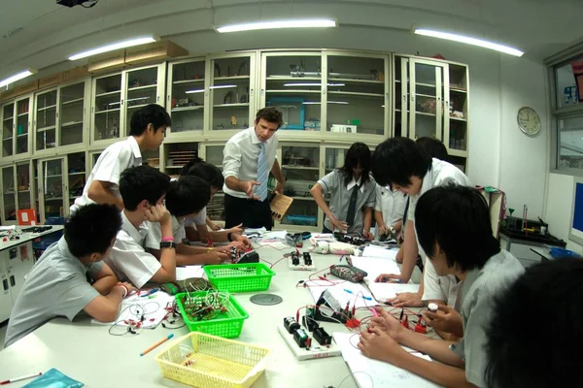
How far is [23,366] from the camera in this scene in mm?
888

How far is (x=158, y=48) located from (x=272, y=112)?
253cm

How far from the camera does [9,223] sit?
5.97 meters

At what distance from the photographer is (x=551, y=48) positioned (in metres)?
3.88

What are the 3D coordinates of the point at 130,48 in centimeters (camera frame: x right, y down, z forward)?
(-215, -195, 432)

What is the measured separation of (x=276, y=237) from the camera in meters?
2.41

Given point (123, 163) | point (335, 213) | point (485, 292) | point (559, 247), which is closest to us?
point (485, 292)

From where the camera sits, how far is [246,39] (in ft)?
14.3

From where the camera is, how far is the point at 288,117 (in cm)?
411

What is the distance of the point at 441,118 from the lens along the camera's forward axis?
12.5 feet

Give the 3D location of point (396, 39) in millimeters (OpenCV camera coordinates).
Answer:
(1347, -1981, 4129)

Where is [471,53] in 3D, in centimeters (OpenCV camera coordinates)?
(229, -178, 410)

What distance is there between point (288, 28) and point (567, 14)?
3.33 meters

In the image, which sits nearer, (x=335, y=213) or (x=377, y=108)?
(x=335, y=213)

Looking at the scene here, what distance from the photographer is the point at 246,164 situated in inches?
109

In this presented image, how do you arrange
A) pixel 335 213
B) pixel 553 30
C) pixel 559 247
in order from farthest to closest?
1. pixel 553 30
2. pixel 559 247
3. pixel 335 213

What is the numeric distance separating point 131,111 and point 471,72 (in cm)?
458

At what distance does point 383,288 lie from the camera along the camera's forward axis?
4.84 ft

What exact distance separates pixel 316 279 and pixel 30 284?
45.5 inches

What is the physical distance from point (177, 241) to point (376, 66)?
124 inches

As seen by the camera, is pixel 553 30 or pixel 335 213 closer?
pixel 335 213

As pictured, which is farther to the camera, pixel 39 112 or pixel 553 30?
pixel 39 112

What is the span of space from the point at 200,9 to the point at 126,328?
4.46 meters
